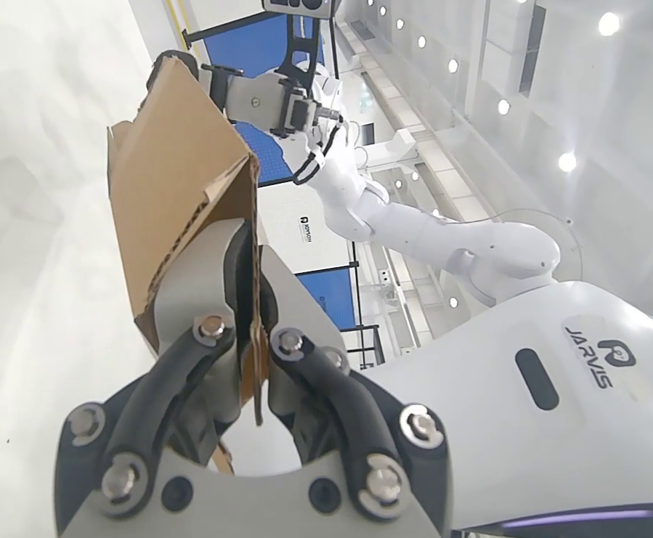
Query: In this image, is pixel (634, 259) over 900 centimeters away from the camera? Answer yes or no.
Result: no
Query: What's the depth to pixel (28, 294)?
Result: roughly 23 centimeters
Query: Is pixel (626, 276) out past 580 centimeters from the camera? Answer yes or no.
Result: no
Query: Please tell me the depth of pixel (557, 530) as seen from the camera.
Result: roughly 39 centimeters
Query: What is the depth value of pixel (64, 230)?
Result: roughly 28 centimeters
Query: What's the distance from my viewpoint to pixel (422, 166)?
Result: roughly 631 centimeters
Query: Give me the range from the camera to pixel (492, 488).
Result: roughly 40 centimeters
